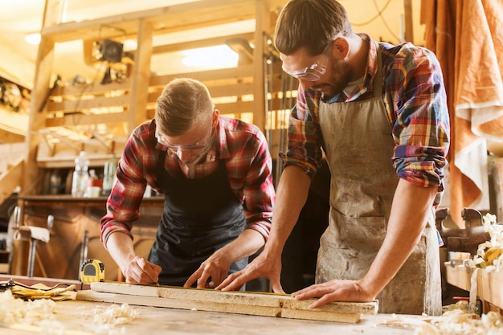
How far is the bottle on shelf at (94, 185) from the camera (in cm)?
406.6
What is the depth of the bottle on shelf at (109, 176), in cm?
411.3
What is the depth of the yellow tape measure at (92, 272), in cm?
167.8
